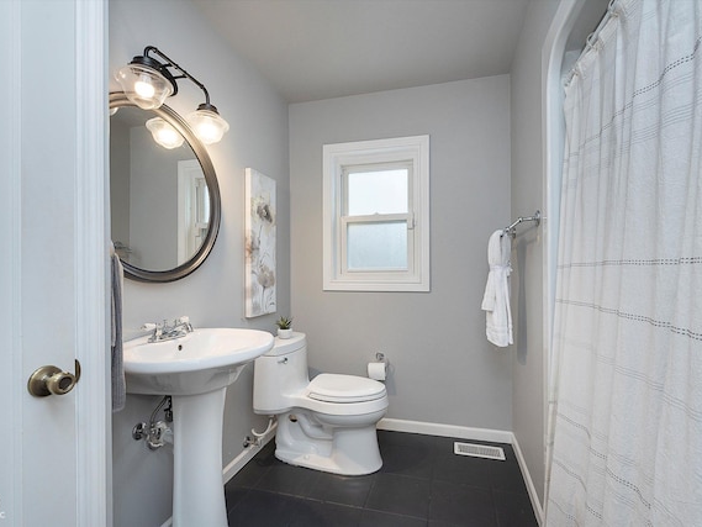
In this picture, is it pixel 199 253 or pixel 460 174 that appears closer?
pixel 199 253

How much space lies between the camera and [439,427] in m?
2.24

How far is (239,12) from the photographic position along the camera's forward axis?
1631mm

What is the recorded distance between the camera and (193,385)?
3.62 feet

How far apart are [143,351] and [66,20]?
0.99 meters

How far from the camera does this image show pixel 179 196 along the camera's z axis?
1.50 metres

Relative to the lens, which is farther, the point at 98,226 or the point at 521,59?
the point at 521,59

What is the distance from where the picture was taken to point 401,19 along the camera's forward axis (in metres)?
1.68

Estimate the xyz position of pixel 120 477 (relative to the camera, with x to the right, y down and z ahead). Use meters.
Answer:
(-0.85, 0.79, 1.19)

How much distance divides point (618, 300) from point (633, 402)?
0.80 ft

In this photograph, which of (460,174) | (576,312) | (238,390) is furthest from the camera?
(460,174)

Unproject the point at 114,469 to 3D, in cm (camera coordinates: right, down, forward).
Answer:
(-86, 75, 116)

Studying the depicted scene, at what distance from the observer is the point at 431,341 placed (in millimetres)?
2273

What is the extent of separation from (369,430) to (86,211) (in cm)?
172

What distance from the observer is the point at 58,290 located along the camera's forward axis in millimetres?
672

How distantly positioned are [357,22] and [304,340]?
183 cm

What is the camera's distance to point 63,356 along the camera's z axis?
2.22ft

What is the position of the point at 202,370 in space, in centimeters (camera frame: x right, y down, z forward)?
(-48, 35, 105)

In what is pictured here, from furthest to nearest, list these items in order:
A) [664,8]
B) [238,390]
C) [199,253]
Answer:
[238,390]
[199,253]
[664,8]

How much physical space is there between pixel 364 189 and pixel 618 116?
69.4 inches

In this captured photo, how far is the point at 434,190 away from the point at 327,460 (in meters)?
1.87

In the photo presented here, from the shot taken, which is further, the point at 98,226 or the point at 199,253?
the point at 199,253

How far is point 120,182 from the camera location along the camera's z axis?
4.11ft
